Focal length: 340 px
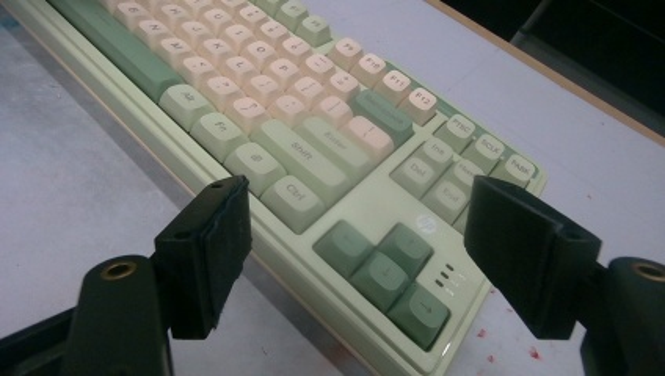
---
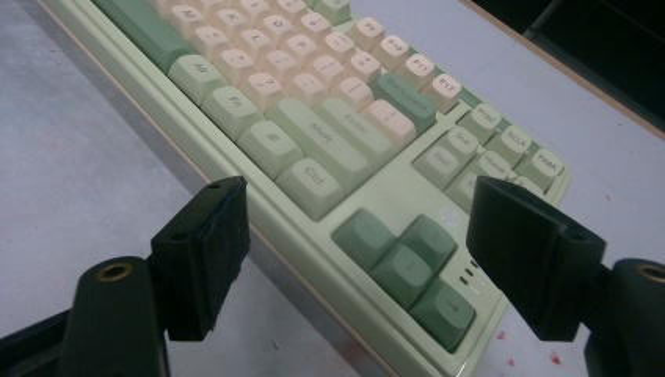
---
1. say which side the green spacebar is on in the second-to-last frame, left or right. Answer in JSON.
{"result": "left"}
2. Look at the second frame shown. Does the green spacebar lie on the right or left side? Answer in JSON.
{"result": "left"}
